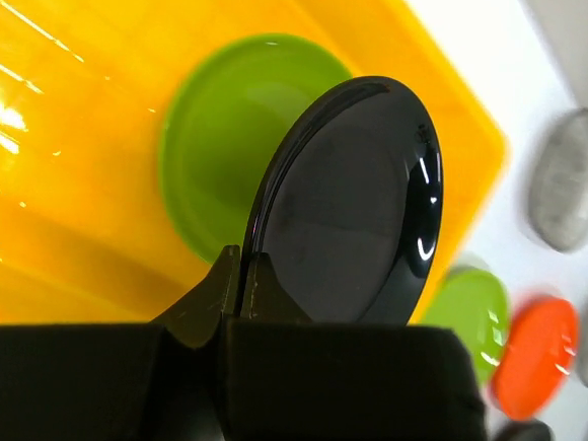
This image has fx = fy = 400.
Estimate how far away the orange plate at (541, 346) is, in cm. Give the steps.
Physical size: about 15.2 cm
Edge pixels: (515, 419), (558, 298)
Apparent size = sqrt((558 - 515)^2 + (419 - 298)^2) = 128 px
Distance from the camera = focal length * physical size / apparent size = 400 * 15.2 / 128 = 47.5 cm
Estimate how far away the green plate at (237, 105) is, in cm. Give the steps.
Physical size: about 13.0 cm
Edge pixels: (173, 223), (295, 36)
Apparent size = sqrt((295 - 173)^2 + (223 - 36)^2) = 223 px
Distance from the camera = focal length * physical size / apparent size = 400 * 13.0 / 223 = 23.3 cm
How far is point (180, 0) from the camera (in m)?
0.214
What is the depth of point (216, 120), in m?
0.231
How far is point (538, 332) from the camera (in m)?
0.460
